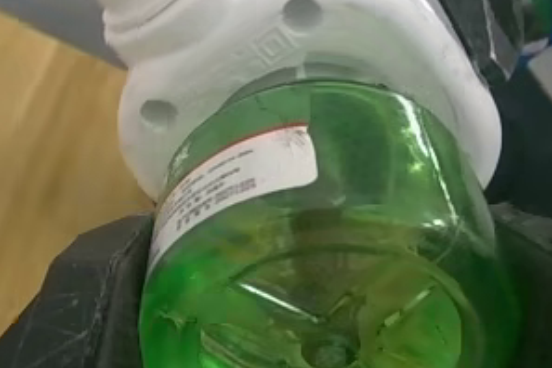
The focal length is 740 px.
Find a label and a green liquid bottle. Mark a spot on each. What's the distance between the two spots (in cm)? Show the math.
Label: at (276, 160), depth: about 8.4 cm
Green liquid bottle: at (328, 305), depth: about 8.0 cm
Offset in the image plane: about 1.7 cm
Depth offset = 8.4 - 8.0 = 0.4 cm
Total distance = sqrt(offset in the image plane^2 + depth offset^2) = sqrt(1.7^2 + 0.4^2) = 1.7 cm
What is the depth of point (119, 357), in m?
0.073
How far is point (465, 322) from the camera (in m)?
0.079
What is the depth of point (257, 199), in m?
0.079
